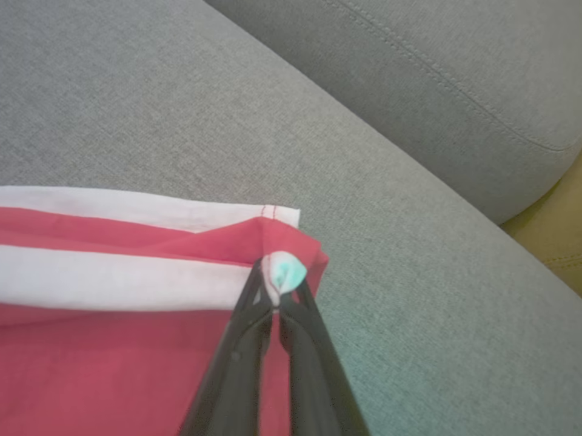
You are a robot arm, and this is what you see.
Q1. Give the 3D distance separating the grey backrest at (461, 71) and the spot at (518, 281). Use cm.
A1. Roughly 19.7 cm in a straight line.

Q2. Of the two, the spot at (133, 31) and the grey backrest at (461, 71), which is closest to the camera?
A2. Going with the spot at (133, 31).

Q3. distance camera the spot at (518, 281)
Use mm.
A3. Its depth is about 192 mm.

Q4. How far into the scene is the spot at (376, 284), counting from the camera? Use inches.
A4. About 6.2 in from the camera.

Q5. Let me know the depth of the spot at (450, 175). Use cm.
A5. 32.3 cm or so.

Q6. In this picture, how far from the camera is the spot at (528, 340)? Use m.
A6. 0.173 m or so.

